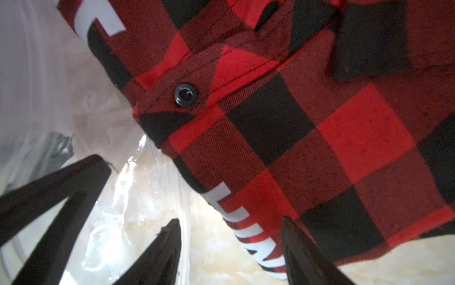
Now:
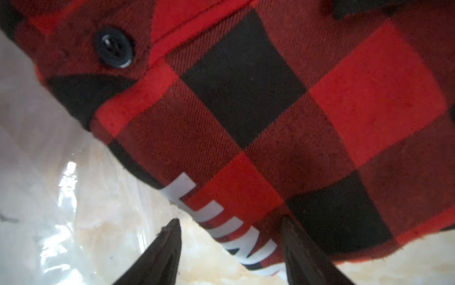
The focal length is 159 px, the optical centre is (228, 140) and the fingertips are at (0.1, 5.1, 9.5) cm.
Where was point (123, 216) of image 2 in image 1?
[161, 214]
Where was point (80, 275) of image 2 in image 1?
[121, 262]
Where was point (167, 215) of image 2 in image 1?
[196, 214]
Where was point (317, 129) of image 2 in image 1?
[323, 154]
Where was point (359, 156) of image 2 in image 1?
[354, 175]
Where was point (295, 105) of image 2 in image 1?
[306, 137]
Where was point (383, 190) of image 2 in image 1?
[374, 202]
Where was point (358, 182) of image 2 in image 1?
[355, 195]
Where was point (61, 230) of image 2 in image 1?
[112, 222]
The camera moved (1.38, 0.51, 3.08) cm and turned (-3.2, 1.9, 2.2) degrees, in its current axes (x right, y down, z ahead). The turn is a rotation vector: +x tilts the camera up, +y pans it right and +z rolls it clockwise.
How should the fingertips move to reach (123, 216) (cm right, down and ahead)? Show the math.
Match in image 1: (161, 214)
Lens distortion: small
Without the rotation = (161, 214) rotated by (3.2, -1.9, -2.2) degrees = (159, 207)
Disparity in x = 159 - 123 = 36 px
Pixels from centre = 159 - 228 = -69 px
Depth = (focal length * move right - pixels from centre * move ahead) / disparity = (159 * 1.38 - (-69) * 3.08) / 36 = (219.42 - (-212.52)) / 36 = 431.94 / 36 = 12.0 cm
Right of the camera ~ -8.0 cm
Down from the camera ~ 5.4 cm
Offset = (right, down, depth) - fingertips = (-8.0, 5.4, 12.0) - (0.1, 5.1, 9.5) = (-8.1, 0.3, 2.5) cm
Between the fingers? no
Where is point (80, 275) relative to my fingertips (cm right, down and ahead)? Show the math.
Match in image 1: (121, 262)
Lens distortion: small
Without the rotation = (121, 262) rotated by (3.2, -1.9, -2.2) degrees = (122, 255)
Disparity in x = 122 - 80 = 42 px
Pixels from centre = 122 - 228 = -106 px
Depth = (focal length * move right - pixels from centre * move ahead) / disparity = (159 * 1.38 - (-106) * 3.08) / 42 = (219.42 - (-326.48)) / 42 = 545.9 / 42 = 13.0 cm
Right of the camera ~ -12.1 cm
Down from the camera ~ 10.3 cm
Offset = (right, down, depth) - fingertips = (-12.1, 10.3, 13.0) - (0.1, 5.1, 9.5) = (-12.2, 5.2, 3.5) cm
Between the fingers? no
